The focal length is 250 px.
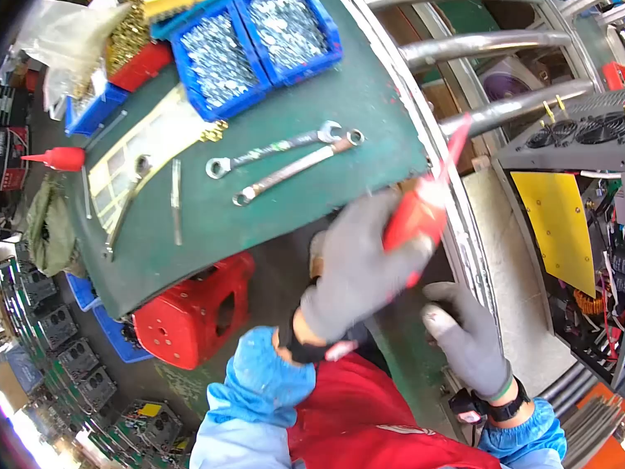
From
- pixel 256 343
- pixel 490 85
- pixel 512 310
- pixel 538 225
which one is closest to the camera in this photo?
pixel 256 343

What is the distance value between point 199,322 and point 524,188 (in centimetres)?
89.2

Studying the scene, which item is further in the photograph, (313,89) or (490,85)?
(490,85)

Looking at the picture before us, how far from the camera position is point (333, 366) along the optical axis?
1.660 feet

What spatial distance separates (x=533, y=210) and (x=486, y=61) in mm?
806

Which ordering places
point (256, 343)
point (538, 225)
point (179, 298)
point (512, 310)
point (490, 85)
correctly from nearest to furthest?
point (256, 343)
point (538, 225)
point (512, 310)
point (179, 298)
point (490, 85)

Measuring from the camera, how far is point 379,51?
1.019 feet

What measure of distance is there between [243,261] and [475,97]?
1080mm

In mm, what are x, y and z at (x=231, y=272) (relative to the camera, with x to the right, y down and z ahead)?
(-337, 156, 1011)

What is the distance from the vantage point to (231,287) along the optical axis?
97.3 centimetres

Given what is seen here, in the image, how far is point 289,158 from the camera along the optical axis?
1.072 ft

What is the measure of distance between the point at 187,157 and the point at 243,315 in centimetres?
82.7

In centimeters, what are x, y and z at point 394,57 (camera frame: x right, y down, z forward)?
(11.6, -27.4, 30.6)

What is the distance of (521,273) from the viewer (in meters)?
0.353

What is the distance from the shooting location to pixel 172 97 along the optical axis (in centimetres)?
33.3

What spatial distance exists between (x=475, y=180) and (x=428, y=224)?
0.206 m

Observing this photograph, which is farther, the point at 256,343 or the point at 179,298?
the point at 179,298

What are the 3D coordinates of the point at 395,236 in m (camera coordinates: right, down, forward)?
(0.074, 0.002, 0.221)

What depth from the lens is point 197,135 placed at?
334mm

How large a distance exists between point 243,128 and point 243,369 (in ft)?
0.999

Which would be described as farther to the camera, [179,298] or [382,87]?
[179,298]

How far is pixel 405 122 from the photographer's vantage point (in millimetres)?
301

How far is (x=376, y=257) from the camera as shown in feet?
0.649
